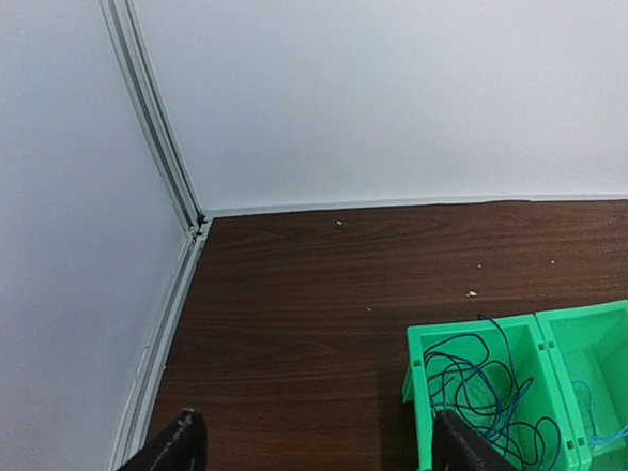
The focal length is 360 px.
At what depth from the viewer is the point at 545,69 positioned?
1.308 feet

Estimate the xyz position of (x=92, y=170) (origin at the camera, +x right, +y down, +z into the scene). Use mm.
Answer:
(-251, -75, 352)

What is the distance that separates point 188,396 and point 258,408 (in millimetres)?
80

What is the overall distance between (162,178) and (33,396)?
1.205 ft

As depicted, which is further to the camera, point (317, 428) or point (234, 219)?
point (234, 219)

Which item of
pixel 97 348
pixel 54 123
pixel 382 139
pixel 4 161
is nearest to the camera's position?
pixel 4 161

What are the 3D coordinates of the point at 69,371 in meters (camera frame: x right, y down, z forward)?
(-0.243, 0.133, 0.282)

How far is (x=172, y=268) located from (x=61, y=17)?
0.38 metres

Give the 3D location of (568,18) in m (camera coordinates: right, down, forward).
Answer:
(0.344, -0.297, 0.344)

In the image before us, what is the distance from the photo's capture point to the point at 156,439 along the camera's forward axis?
0.232 ft

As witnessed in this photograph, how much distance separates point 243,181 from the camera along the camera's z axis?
564 millimetres

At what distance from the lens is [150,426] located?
1.045 ft

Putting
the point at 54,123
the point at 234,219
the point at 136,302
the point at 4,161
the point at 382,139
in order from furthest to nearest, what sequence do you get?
the point at 234,219
the point at 382,139
the point at 136,302
the point at 54,123
the point at 4,161

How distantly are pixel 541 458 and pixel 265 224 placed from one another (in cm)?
46.0

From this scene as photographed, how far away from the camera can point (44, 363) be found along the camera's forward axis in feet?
0.83

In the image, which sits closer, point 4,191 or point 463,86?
point 4,191

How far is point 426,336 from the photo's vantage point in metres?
0.28

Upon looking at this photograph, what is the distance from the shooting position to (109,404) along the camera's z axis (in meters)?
0.33

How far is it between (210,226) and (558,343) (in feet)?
1.65

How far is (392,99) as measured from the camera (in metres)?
0.46

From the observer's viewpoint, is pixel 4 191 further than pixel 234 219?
No

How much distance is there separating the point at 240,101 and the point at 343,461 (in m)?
0.45

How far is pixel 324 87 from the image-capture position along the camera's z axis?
1.488ft
